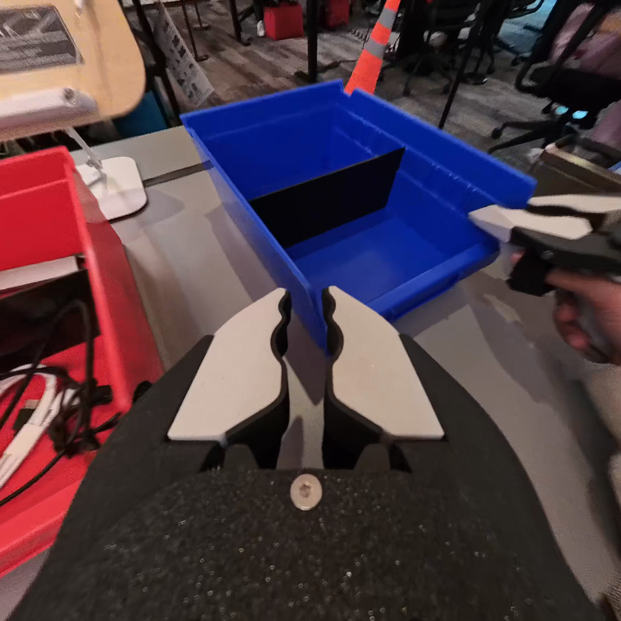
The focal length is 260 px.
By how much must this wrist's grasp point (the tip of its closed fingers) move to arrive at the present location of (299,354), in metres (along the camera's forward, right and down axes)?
(0.096, -0.008, 0.051)

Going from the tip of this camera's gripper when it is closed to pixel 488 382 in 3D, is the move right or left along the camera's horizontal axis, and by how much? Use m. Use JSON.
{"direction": "right", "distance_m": 0.154}

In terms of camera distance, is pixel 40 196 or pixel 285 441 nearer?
pixel 285 441

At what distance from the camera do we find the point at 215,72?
264.6 centimetres

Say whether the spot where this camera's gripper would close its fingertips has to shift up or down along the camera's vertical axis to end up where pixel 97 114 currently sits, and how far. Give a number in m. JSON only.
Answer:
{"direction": "up", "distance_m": 0.188}

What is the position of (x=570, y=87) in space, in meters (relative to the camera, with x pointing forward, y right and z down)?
(1.243, 1.239, -1.066)

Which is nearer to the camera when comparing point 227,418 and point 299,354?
point 227,418

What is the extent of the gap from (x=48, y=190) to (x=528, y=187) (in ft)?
1.427

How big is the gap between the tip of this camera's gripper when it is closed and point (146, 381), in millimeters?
109

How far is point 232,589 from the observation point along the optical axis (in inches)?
1.51

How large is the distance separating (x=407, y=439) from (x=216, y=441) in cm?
4.5

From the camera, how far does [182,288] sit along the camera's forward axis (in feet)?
0.931

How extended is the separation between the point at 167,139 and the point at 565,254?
1.926 feet

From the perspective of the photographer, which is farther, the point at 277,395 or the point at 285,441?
the point at 285,441

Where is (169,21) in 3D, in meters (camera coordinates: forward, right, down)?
(1.530, -0.825, -1.699)

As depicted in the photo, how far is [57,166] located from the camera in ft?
0.813

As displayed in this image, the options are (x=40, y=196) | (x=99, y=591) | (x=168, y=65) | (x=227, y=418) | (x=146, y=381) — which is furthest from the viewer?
(x=168, y=65)

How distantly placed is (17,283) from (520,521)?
0.402 metres

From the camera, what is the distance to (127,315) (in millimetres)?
183

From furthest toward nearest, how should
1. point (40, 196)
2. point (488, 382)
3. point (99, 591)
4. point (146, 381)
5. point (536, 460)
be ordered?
point (40, 196) → point (488, 382) → point (536, 460) → point (146, 381) → point (99, 591)

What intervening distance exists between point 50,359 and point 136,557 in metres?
0.282

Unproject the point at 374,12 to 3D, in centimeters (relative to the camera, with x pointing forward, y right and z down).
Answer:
(395.3, 97.4, -451.7)

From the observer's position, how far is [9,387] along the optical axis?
22.2cm

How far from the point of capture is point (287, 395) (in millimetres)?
76

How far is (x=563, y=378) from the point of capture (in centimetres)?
22.5

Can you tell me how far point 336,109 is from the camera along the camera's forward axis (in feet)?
1.170

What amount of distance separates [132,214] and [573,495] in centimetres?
52.6
